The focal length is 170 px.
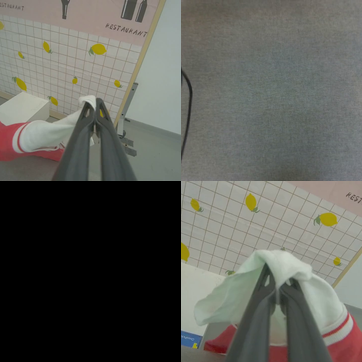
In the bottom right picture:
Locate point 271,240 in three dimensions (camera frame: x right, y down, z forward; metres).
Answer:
(0.001, -0.122, 0.654)

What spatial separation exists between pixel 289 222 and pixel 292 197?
9.1 cm

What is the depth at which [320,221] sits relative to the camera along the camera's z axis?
60.8cm

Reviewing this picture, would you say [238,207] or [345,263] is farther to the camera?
[345,263]

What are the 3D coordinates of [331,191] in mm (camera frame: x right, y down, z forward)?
(202, -271, 544)

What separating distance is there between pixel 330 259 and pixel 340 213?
19.5cm

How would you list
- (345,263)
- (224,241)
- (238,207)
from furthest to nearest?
1. (345,263)
2. (224,241)
3. (238,207)

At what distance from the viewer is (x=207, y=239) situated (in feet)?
2.14

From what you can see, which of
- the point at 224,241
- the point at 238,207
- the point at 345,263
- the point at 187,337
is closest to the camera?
the point at 187,337

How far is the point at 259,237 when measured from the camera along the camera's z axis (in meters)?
0.65

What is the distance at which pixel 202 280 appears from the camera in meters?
0.70

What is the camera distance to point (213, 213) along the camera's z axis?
58.8 cm

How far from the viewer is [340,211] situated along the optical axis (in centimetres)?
58.4

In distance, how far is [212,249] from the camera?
679 millimetres

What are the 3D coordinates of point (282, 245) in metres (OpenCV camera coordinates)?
(0.041, -0.106, 0.667)

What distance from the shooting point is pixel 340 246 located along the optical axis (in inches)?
26.32

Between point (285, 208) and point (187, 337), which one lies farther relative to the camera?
point (285, 208)

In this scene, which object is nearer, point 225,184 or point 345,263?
point 225,184

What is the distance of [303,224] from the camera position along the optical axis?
614mm

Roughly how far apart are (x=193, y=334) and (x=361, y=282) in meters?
0.94

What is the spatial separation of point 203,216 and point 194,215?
0.03m

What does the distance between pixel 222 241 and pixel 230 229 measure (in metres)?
0.06

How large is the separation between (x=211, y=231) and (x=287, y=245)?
29.9cm
